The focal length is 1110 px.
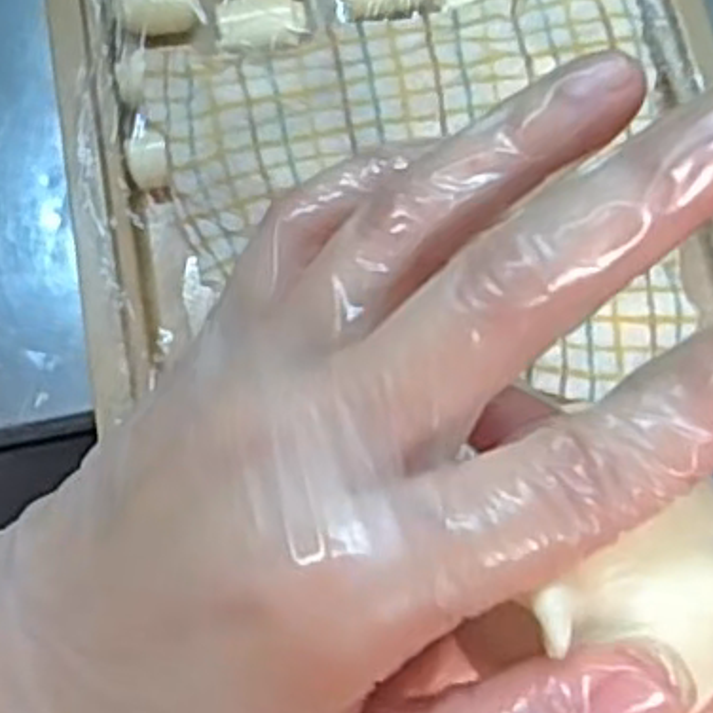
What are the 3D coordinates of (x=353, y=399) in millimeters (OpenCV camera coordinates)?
(0, 6, 156)

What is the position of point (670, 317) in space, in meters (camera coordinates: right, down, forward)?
(0.145, -0.018, 0.516)

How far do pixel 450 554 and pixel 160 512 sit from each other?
0.045 metres

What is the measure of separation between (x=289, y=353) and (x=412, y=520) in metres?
0.032

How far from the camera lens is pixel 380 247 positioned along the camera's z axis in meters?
0.165

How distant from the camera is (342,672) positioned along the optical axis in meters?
0.150

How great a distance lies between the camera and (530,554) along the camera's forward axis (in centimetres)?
15.1

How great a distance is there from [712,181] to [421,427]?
52 mm

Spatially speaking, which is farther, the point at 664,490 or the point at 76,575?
the point at 76,575

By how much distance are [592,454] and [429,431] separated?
2.2cm

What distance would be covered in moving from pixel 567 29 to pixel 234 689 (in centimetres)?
46.5

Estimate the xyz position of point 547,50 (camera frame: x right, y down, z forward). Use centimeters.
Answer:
(9.6, -15.4, 54.7)

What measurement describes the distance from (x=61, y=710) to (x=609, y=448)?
8.9cm

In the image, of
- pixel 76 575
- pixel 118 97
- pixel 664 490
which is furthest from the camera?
pixel 118 97

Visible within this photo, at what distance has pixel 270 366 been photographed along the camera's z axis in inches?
6.55

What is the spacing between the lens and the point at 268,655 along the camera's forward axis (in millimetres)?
150

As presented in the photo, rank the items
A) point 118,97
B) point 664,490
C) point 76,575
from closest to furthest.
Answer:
point 664,490 < point 76,575 < point 118,97

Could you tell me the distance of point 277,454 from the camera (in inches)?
6.16

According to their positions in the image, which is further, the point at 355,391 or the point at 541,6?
the point at 541,6

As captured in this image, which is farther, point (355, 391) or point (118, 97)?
point (118, 97)

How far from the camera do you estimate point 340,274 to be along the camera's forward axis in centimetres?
16.6

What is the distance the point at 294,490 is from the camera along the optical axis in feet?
0.500

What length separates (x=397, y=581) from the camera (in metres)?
0.148
